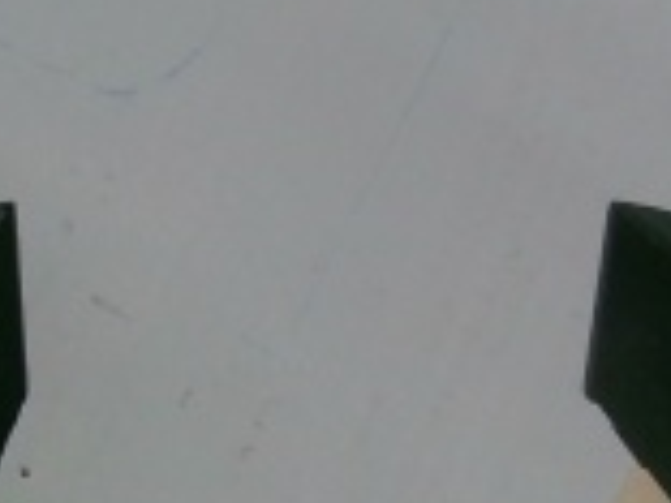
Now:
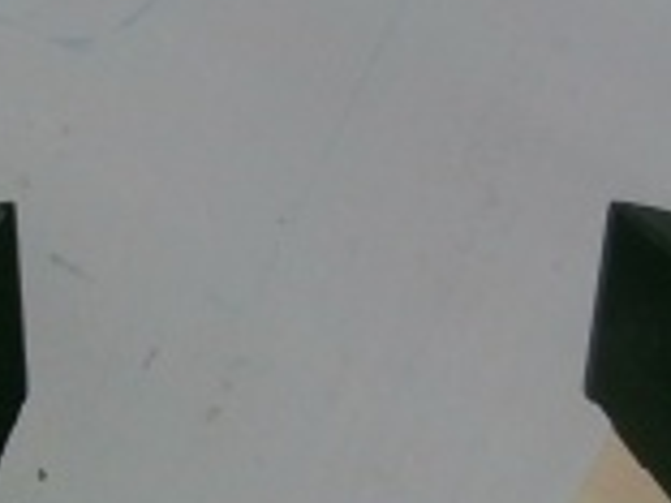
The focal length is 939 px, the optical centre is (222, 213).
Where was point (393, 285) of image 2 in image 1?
[421, 331]
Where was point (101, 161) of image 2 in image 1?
[142, 206]
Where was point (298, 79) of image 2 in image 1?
[333, 132]
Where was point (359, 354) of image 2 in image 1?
[387, 397]
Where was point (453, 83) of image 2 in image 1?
[481, 139]
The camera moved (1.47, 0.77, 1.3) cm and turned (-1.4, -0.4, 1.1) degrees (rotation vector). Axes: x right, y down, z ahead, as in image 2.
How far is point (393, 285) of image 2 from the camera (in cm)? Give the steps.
Match in image 1: (421, 331)
Lens distortion: small
Corrected for the turn = (421, 331) rotated by (1.4, 0.4, -1.1) degrees = (429, 304)
Parallax in x = 429 - 393 = 36 px
Pixels from centre = 429 - 222 = 207 px
Depth = (focal length · move right - pixels from centre · move ahead) / parallax = (939 · 1.47 - 207 · 1.3) / 36 = (1380.33 - 269.1) / 36 = 1111.23 / 36 = 30.9 cm
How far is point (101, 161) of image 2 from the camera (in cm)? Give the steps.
Match in image 1: (142, 206)
Lens distortion: small
Corrected for the turn = (142, 206) rotated by (1.4, 0.4, -1.1) degrees = (148, 185)
Parallax in x = 148 - 101 = 47 px
Pixels from centre = 148 - 222 = -74 px
Depth = (focal length · move right - pixels from centre · move ahead) / parallax = (939 · 1.47 - (-74) · 1.3) / 47 = (1380.33 - (-96.2)) / 47 = 1476.53 / 47 = 31.4 cm
